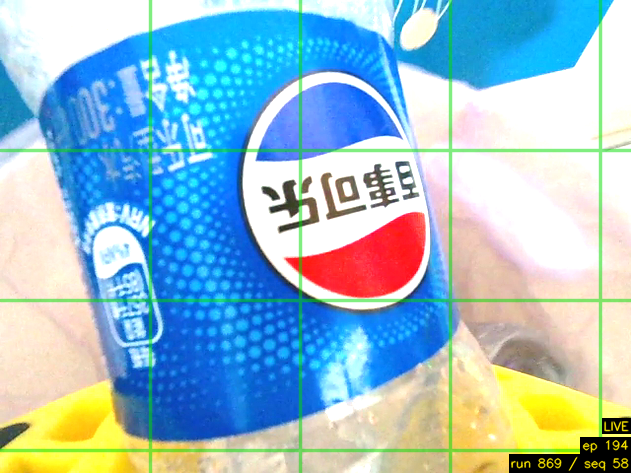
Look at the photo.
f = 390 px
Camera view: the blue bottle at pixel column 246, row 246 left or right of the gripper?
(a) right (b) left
b
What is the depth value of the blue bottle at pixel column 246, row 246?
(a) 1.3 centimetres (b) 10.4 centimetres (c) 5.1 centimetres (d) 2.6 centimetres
c
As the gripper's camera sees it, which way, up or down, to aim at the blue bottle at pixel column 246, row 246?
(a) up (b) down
a
